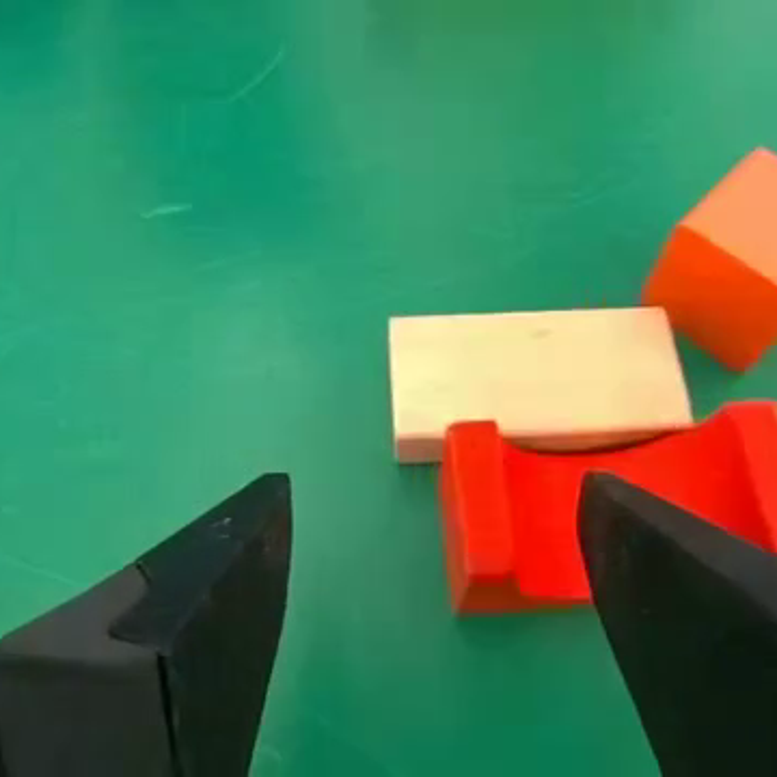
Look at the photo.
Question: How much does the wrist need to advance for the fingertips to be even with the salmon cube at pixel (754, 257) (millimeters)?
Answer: 42 mm

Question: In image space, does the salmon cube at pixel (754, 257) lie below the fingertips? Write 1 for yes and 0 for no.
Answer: 0

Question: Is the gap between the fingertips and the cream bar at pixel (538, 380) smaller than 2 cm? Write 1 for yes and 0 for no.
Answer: 0

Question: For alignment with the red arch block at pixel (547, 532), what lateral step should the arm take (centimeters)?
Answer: 2 cm right

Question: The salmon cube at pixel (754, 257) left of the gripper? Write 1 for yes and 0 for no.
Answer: 0

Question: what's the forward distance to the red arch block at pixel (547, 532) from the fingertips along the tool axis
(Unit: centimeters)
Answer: 2 cm

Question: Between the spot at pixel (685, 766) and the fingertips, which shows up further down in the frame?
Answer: the spot at pixel (685, 766)

